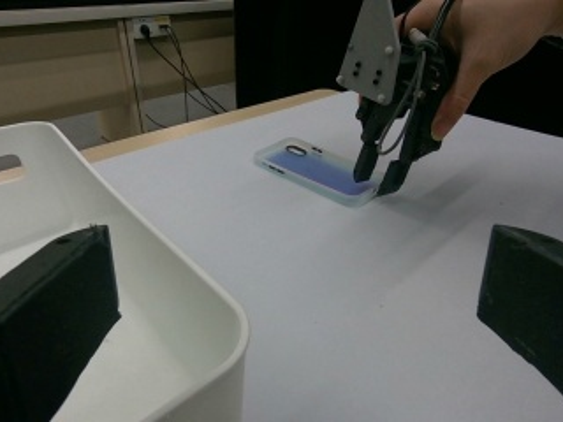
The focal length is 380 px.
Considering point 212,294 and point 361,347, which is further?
point 361,347

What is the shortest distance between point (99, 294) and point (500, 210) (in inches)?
15.77

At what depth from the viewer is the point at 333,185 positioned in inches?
15.81

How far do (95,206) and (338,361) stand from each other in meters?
0.180

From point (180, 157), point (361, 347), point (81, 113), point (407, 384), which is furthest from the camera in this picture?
point (81, 113)

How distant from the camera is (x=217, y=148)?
48.4 centimetres

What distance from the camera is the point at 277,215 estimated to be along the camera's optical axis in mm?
360

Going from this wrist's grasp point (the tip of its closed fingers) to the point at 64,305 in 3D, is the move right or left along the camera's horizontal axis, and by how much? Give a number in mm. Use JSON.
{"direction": "left", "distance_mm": 46}

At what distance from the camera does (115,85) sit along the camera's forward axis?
1542 mm

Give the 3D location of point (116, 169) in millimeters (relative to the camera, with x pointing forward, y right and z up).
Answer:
(424, -187, 47)

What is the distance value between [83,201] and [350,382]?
0.695ft

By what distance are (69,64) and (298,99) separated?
1094 millimetres

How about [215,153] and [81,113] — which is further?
[81,113]

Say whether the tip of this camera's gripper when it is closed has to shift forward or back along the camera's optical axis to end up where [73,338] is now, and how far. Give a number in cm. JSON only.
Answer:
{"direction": "back", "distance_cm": 4.2}

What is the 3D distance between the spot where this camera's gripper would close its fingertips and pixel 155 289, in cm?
12.4

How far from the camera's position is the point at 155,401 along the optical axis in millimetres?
202

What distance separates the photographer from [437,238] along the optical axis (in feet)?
1.117

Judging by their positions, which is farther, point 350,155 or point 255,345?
point 350,155

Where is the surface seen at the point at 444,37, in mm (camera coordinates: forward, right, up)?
(305, 129, 137)

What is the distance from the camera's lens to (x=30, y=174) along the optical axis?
29.2cm

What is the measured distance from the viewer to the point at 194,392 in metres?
0.110

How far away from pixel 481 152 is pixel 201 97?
158.9 centimetres

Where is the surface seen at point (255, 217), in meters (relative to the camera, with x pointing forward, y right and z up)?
(0.356, -0.024, -0.006)

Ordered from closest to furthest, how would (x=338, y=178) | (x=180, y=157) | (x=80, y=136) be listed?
(x=338, y=178), (x=180, y=157), (x=80, y=136)

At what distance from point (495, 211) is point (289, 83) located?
1245 millimetres

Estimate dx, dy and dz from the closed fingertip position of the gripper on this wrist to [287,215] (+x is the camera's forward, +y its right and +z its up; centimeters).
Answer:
(24.8, 0.0, 0.2)

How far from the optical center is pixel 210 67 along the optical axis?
1.833 m
